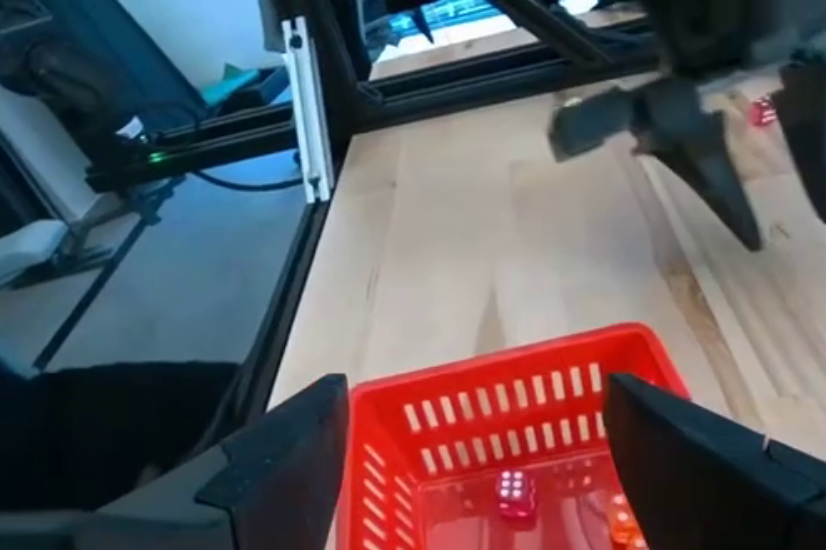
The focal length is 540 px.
To point right at the red die at pixel (516, 490), I need to shift 2.0 cm to the right and 8.4 cm down.
For the fingertips to be even with the red basket at pixel (483, 415), the arm must advance 8.5 cm.
The distance from the camera to the red die at pixel (516, 490) comes out to 20.4 cm.
